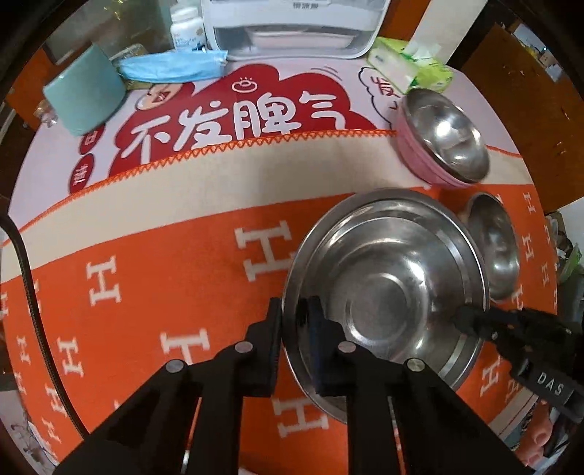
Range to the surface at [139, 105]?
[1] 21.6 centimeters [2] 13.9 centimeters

[1]

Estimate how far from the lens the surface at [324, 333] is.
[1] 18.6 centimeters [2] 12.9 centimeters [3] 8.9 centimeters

[3]

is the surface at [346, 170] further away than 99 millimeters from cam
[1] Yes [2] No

[1]

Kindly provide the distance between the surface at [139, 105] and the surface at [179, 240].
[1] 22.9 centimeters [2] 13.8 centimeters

[1]

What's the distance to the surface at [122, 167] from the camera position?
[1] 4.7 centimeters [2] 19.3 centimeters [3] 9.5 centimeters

[2]

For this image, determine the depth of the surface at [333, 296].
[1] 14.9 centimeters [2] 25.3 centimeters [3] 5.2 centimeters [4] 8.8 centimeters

[1]

